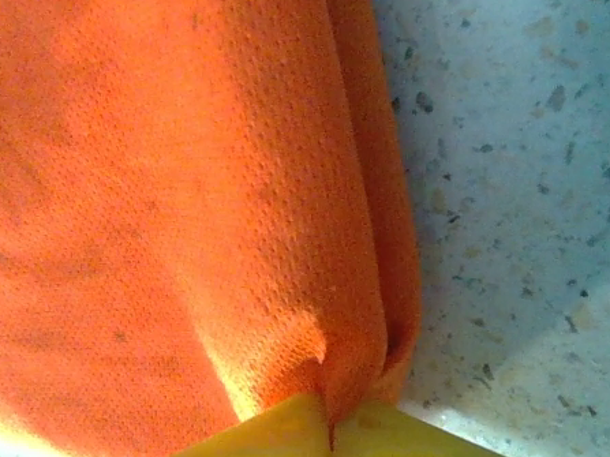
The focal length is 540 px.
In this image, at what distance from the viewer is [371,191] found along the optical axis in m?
0.09

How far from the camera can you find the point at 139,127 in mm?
100

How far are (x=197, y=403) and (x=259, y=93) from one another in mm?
72

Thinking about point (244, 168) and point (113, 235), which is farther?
point (113, 235)

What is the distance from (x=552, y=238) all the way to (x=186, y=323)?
0.07 metres

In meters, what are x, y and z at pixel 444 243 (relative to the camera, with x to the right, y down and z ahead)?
(0.023, 0.002, 0.087)

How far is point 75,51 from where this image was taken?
0.10 metres

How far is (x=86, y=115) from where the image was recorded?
0.10 m

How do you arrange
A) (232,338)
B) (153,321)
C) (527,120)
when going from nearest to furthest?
(527,120) < (232,338) < (153,321)

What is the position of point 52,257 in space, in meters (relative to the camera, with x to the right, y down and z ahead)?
(-0.055, 0.006, 0.119)

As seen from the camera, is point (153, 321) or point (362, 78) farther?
point (153, 321)

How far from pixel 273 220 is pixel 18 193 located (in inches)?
2.65

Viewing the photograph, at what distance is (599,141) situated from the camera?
0.07 meters

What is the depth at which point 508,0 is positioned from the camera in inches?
2.80

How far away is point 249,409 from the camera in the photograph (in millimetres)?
100

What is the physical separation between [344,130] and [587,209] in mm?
37

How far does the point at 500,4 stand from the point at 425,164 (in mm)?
25

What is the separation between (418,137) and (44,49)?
7.5 centimetres

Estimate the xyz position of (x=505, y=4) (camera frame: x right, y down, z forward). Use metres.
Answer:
(0.027, -0.031, 0.071)

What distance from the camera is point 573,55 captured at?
0.226 ft

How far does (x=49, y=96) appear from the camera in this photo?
0.11m

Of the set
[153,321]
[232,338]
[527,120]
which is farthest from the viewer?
[153,321]

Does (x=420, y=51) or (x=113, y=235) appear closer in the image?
(x=420, y=51)
